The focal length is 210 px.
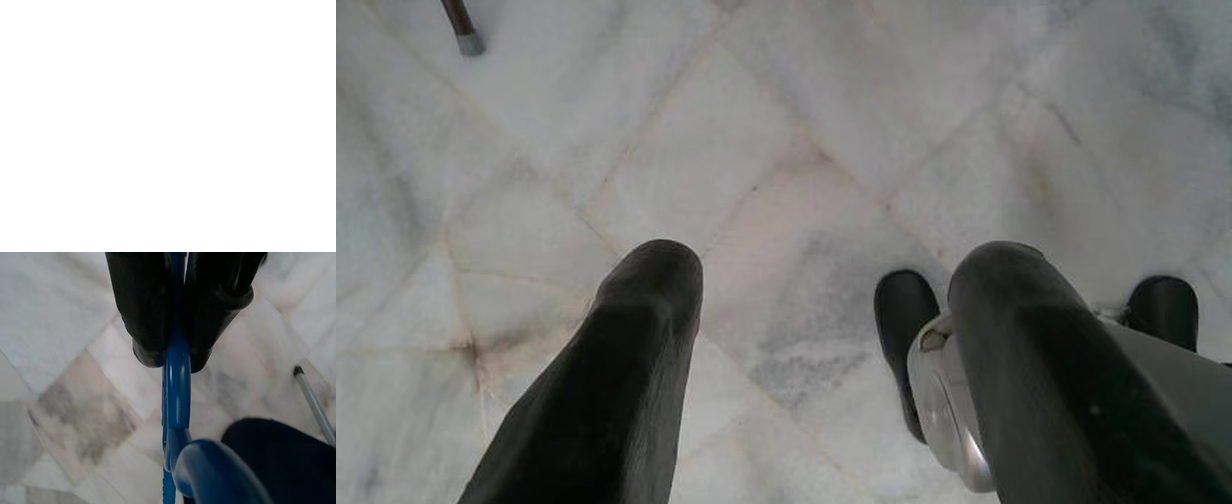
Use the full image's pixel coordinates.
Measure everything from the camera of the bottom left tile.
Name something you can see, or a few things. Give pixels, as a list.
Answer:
- blue plastic hanger (177,388)

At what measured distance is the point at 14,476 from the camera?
764 mm

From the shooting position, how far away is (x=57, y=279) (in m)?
0.595

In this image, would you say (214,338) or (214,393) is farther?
(214,393)

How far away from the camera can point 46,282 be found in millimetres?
595

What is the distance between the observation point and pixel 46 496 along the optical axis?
79.3cm

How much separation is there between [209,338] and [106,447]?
754mm

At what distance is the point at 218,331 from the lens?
7.0 centimetres

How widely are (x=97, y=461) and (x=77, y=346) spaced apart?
415 millimetres

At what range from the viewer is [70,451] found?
0.738 meters

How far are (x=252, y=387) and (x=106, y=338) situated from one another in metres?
0.517

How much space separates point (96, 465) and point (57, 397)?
0.931 ft

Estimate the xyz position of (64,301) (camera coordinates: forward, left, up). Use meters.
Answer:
(0.610, 0.304, 0.234)

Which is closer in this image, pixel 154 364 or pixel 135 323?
pixel 135 323

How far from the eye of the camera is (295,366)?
0.722m

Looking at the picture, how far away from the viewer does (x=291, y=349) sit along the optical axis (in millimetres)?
705

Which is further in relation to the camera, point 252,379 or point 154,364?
point 252,379

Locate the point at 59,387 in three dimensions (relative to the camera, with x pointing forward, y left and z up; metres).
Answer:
(0.672, 0.352, -0.021)
